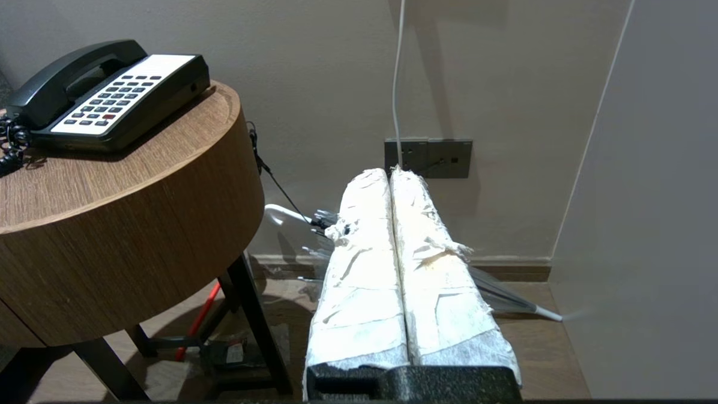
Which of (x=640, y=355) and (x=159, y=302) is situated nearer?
(x=159, y=302)

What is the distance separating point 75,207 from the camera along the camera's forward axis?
0.352m

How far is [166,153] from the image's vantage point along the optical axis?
425mm

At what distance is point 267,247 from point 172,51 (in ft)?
1.685

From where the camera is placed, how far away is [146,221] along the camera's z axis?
1.241 feet

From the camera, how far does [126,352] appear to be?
899 mm

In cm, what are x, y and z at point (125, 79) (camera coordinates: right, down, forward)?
(-30.4, -15.9, 49.9)

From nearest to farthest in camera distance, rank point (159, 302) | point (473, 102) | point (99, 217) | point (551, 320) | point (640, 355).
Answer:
point (99, 217)
point (159, 302)
point (640, 355)
point (473, 102)
point (551, 320)

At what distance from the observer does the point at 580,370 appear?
0.802 m

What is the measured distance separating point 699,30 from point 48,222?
0.731 metres

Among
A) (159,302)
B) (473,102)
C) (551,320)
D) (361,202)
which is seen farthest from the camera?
(551,320)

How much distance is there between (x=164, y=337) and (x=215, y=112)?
2.226 ft

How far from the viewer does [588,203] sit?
75.3 centimetres

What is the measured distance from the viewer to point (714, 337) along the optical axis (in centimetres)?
44.8

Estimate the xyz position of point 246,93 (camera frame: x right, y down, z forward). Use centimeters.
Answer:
(-21.6, -20.8, 74.3)

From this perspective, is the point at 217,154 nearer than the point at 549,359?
Yes

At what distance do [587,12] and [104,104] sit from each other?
71.2cm

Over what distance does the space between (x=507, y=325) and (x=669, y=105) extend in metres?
0.566

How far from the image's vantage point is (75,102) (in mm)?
465

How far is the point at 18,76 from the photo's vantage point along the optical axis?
0.745m

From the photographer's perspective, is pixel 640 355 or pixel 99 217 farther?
pixel 640 355

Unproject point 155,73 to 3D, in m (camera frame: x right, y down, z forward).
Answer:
(-0.266, -0.168, 0.502)

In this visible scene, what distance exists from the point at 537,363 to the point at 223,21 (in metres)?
0.911
